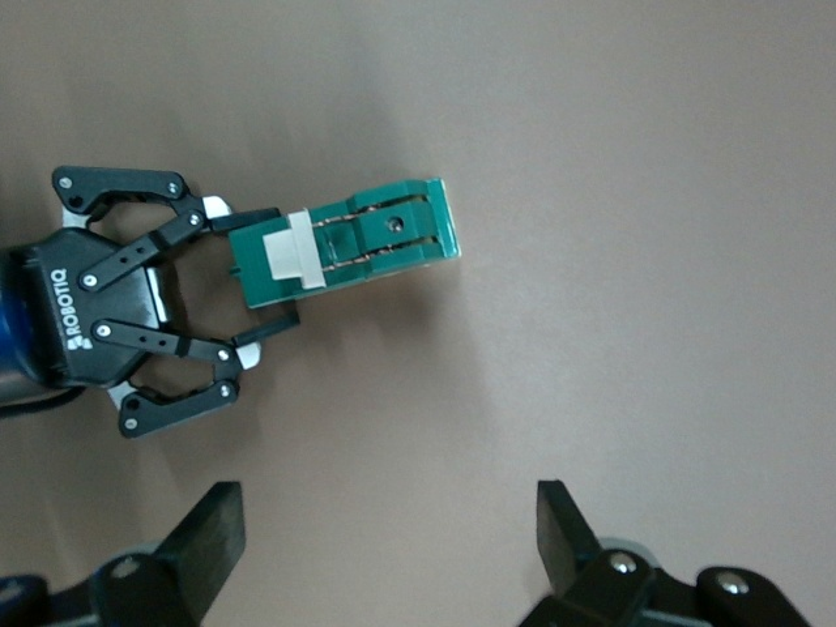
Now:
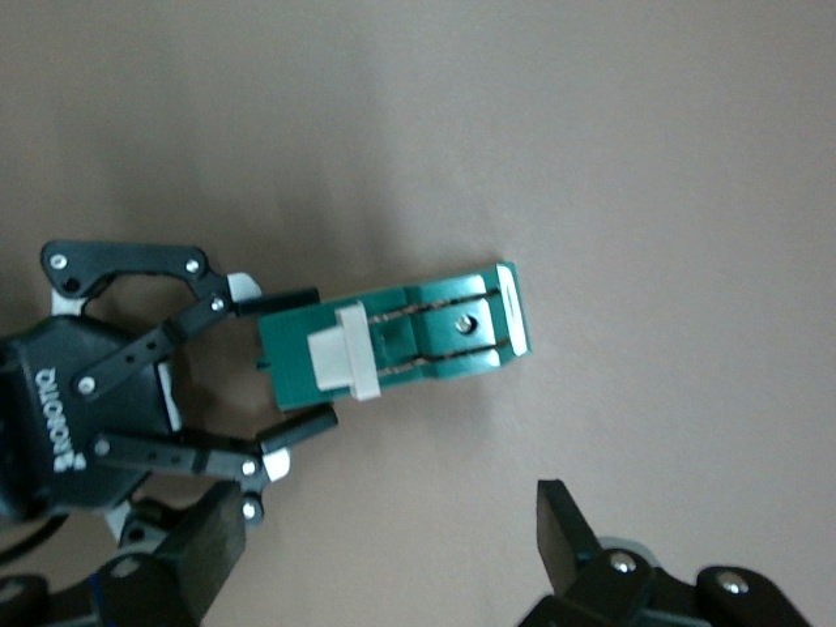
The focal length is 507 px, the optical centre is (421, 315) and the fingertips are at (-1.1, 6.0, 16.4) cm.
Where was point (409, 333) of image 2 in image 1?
[352, 239]
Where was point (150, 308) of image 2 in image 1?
[143, 230]
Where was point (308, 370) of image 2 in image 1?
[266, 266]
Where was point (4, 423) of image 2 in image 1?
[26, 304]
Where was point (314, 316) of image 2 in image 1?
[273, 227]
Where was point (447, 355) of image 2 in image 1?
[379, 250]
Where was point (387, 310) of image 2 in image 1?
[330, 216]
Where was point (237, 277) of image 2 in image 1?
[210, 199]
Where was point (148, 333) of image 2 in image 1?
[137, 241]
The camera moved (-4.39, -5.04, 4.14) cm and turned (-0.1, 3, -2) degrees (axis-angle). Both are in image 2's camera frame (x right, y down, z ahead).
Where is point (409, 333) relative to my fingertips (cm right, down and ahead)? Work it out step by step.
In image 1: (352, 239)
Lens distortion: small
Without the rotation = (352, 239) rotated by (0.1, -3, 2) degrees = (327, 235)
Shift in y = 235 − 333 = -98 px
Pixels from centre = 235 − 315 = -80 px
Depth = (focal length × move down − pixels from centre × move ahead) / shift = (507 × (-5.04) − (-80) × 4.14) / (-98) = (-2555.28 − (-331.2)) / (-98) = -2224.08 / (-98) = 22.7 cm
Right of the camera = (x − centre x) × depth / focal length = (409 − 421) × 22.7 / 507 = -0.5 cm
Down from the camera = (y − centre y) × depth / focal length = (333 − 315) × 22.7 / 507 = 0.8 cm
From the fingertips = (right, down, depth) − fingertips = (-0.5, 0.8, 22.7) − (-1.1, 6.0, 16.4) = (0.6, -5.2, 6.3) cm
Between the fingers? no
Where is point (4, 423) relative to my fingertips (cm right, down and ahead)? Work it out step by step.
In image 1: (26, 304)
Lens distortion: small
Without the rotation = (26, 304) rotated by (0.1, -3, 2) degrees = (-18, 288)
Shift in y = 288 − 423 = -135 px
Pixels from centre = 288 − 315 = -27 px
Depth = (focal length × move down − pixels from centre × move ahead) / shift = (507 × (-5.04) − (-27) × 4.14) / (-135) = (-2555.28 − (-111.78)) / (-135) = -2443.5 / (-135) = 18.1 cm
Right of the camera ≈ -15.1 cm
Down from the camera ≈ 3.9 cm
From the fingertips = (right, down, depth) − fingertips = (-15.1, 3.9, 18.1) − (-1.1, 6.0, 16.4) = (-14.0, -2.1, 1.7) cm
Between the fingers? no
